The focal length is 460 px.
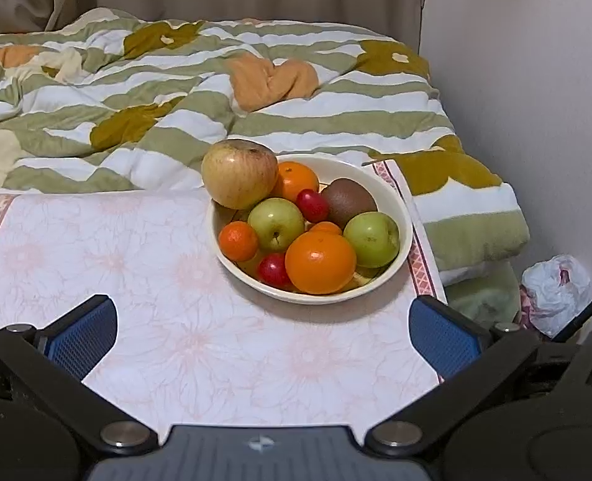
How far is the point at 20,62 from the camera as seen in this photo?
103.7 centimetres

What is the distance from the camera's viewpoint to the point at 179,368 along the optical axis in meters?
0.373

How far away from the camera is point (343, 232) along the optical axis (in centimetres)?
43.9

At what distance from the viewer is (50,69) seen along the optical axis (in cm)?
105.9

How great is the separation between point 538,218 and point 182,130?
30.35 inches

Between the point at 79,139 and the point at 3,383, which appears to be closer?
the point at 3,383

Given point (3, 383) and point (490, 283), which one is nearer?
point (3, 383)

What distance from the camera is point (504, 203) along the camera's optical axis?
2.198ft

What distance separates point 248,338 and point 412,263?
0.180 metres

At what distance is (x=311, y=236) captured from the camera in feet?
1.308

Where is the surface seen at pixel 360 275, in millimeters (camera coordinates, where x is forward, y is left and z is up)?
(445, -62, -34)

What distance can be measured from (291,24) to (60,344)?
1.430m

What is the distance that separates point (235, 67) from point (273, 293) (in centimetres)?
77.7

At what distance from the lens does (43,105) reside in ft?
3.122

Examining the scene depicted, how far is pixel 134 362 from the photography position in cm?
37.2

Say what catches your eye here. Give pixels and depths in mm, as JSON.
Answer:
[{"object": "floral cloth", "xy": [154, 305], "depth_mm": 414}, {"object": "cream bowl", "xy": [402, 211], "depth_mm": 470}]

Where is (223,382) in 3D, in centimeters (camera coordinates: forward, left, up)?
(36.7, 5.7, -11.8)

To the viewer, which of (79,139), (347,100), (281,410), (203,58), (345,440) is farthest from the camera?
(203,58)
